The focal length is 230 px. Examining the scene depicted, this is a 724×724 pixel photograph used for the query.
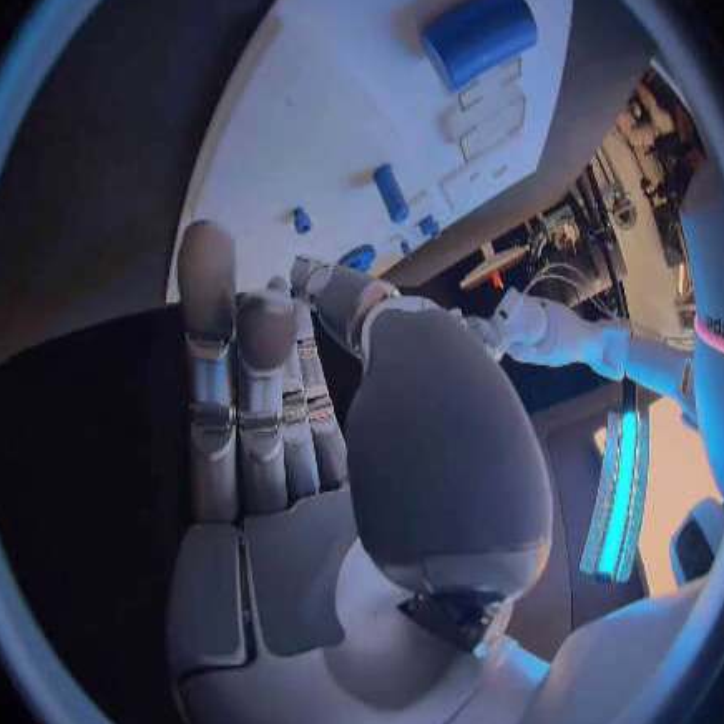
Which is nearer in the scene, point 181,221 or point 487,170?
point 181,221

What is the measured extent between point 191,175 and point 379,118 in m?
0.127

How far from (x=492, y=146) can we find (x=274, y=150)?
0.734 feet

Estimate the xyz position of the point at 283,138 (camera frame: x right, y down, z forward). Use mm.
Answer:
(-45, -104, 99)

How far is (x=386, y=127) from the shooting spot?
125 millimetres

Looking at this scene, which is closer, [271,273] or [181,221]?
[181,221]

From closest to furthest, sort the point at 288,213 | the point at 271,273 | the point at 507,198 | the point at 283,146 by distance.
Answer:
1. the point at 283,146
2. the point at 288,213
3. the point at 271,273
4. the point at 507,198

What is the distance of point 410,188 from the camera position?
20.5 cm

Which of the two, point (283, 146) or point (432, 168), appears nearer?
point (283, 146)

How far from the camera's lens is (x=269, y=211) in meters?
0.146

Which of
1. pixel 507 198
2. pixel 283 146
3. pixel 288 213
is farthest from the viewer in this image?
pixel 507 198

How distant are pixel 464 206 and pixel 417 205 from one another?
0.121 metres

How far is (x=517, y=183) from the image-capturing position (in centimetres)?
28.3

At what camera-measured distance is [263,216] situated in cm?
14.7

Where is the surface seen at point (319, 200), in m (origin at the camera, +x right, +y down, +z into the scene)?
(-0.035, -0.108, 0.164)

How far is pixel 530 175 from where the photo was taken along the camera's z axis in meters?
0.265

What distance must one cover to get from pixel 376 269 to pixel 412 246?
0.248 feet

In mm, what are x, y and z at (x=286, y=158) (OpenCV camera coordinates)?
(-47, -103, 113)

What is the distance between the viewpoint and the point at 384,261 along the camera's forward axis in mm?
381

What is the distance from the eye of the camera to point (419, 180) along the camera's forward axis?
0.648 ft

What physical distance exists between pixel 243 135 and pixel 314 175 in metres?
0.063

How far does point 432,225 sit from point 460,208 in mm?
81

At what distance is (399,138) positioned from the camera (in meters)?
0.139
